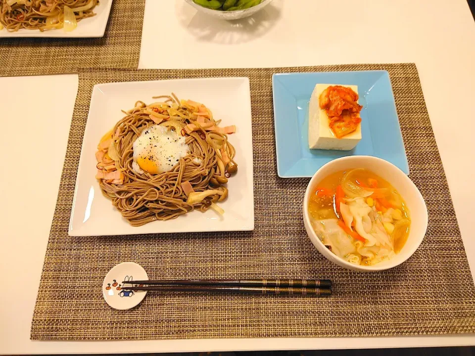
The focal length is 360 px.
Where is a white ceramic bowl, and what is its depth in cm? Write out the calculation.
Position in the image: (399, 186)
Endpoints: (315, 173), (423, 236)
Size in pixels = sqrt((423 - 315)**2 + (236 - 173)**2) = 125 px
Actual size ~ 12.4 cm
Depth = focal length * actual size / size in pixels = 360 * 12.4 / 125 = 35.7 cm
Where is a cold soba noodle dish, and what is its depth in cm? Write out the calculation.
Position in the image: (165, 161)
Endpoints: (99, 181), (234, 131)
Size in pixels = sqrt((234 - 99)**2 + (181 - 131)**2) = 144 px
Actual size ~ 17.4 cm
Depth = focal length * actual size / size in pixels = 360 * 17.4 / 144 = 43.5 cm
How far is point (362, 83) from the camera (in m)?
0.48
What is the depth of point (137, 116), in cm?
46.1
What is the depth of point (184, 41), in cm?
55.1
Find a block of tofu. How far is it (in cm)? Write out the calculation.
Position in the image: (323, 128)
Endpoints: (313, 90), (340, 150)
Size in pixels = sqrt((340 - 313)**2 + (150 - 90)**2) = 66 px
Actual size ~ 7.9 cm
Depth = focal length * actual size / size in pixels = 360 * 7.9 / 66 = 43.1 cm
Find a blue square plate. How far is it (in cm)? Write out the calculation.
Position in the image: (370, 114)
Endpoints: (274, 122), (397, 119)
Size in pixels = sqrt((397 - 274)**2 + (122 - 119)**2) = 123 px
Actual size ~ 15.6 cm
Depth = focal length * actual size / size in pixels = 360 * 15.6 / 123 = 45.7 cm
